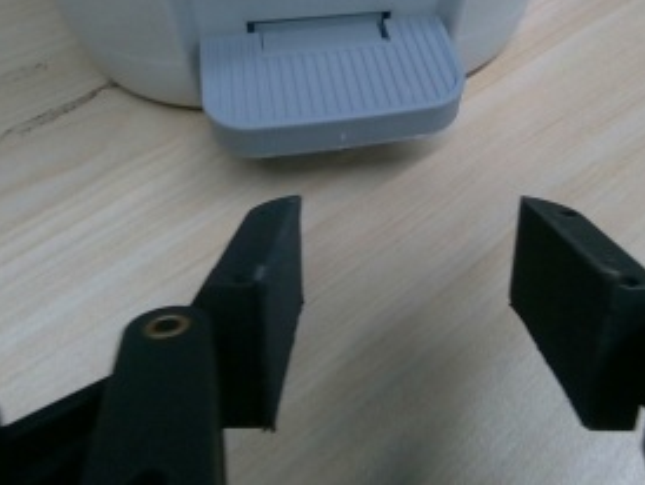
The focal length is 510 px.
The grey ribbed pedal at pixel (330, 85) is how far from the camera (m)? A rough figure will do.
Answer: roughly 0.13m
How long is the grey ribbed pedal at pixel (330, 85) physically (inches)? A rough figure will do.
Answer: roughly 3in
